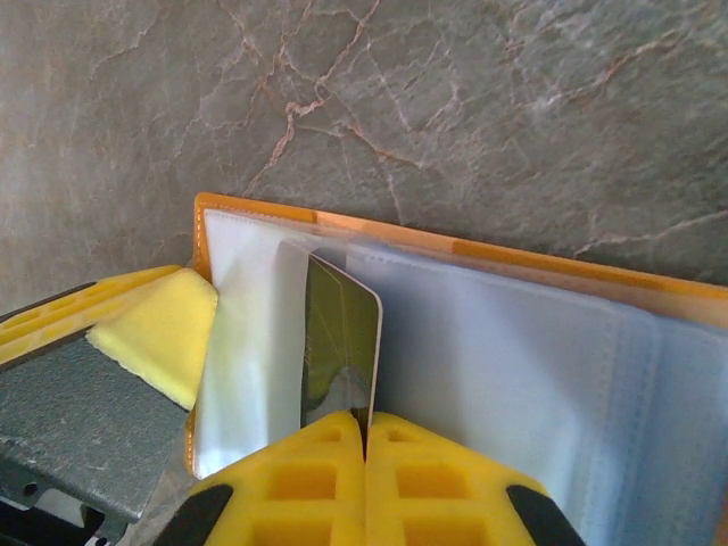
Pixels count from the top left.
dist the surface at (224, 101) to the dark credit card near (341, 341): 8.4 centimetres
estimated depth of the dark credit card near (341, 341): 10.8 centimetres
the surface at (168, 342) observed depth: 12.5 centimetres
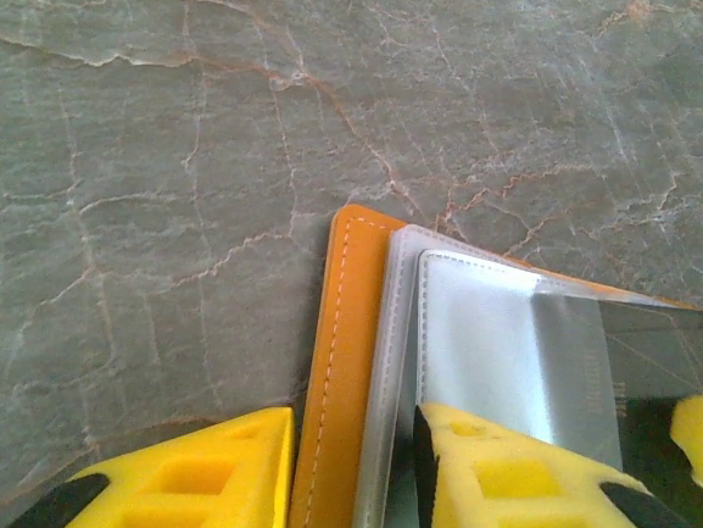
dist the card holder near (340, 365) to the surface at (620, 433): 8.0 centimetres
estimated depth of the card holder near (340, 365): 10.3 centimetres
the surface at (59, 300) observed depth: 8.7 centimetres
